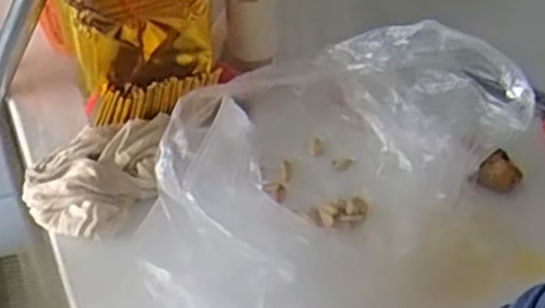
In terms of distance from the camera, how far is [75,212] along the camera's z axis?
61.7 cm

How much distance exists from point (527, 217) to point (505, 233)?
0.03 meters

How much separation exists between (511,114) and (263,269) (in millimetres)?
269

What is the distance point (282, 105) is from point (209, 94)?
5.27 inches

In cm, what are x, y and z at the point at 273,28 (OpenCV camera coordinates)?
(0.2, -12.0, 76.1)

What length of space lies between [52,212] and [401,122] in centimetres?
30.1

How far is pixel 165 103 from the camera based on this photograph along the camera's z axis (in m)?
0.67

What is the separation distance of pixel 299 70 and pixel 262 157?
8.2 centimetres

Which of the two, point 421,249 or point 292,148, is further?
point 292,148

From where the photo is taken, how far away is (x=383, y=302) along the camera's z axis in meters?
0.53

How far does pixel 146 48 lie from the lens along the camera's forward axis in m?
0.67

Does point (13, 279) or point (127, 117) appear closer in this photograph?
point (127, 117)

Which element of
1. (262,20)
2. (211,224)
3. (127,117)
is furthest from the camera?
(262,20)

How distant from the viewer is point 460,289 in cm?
55.5

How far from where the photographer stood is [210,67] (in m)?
0.69

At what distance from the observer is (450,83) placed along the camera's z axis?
66.5cm

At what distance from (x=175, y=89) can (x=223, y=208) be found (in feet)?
0.59

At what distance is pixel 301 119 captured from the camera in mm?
711

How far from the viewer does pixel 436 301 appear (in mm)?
542

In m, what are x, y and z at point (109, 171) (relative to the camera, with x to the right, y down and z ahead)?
(-0.128, 0.014, 0.629)

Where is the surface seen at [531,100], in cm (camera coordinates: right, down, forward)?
(20.7, -4.3, 61.7)

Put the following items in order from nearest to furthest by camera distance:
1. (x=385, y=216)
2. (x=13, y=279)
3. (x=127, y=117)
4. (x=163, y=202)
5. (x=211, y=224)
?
(x=211, y=224)
(x=163, y=202)
(x=385, y=216)
(x=127, y=117)
(x=13, y=279)

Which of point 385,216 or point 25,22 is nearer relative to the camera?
point 385,216
